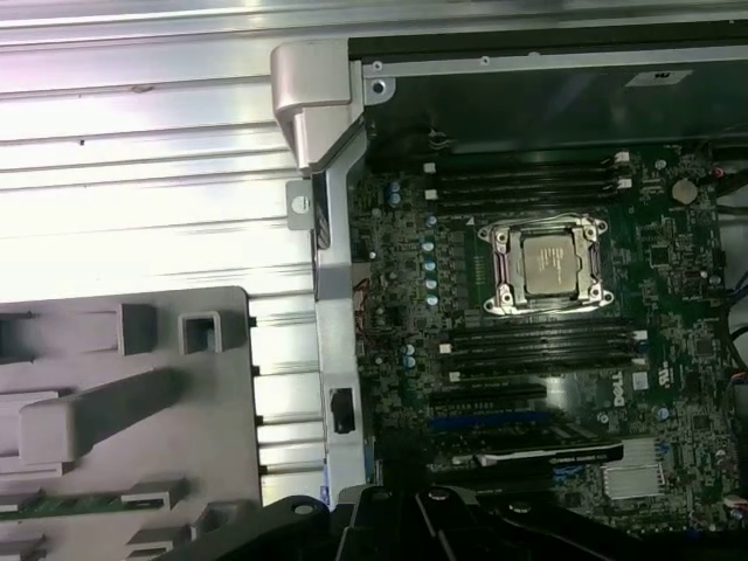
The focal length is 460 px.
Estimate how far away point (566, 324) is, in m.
0.356
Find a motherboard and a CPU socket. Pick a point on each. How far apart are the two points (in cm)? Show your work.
Motherboard: pixel (539, 291), depth ≈ 35.1 cm
CPU socket: pixel (546, 257), depth ≈ 35.3 cm
Offset in the image plane ≈ 2.7 cm
Depth offset = 35.3 − 35.1 = 0.2 cm
Distance = √(offset in the image plane² + depth offset²) = √(2.7² + 0.2²) = 2.7 cm
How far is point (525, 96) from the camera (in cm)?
25.5
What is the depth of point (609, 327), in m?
0.355
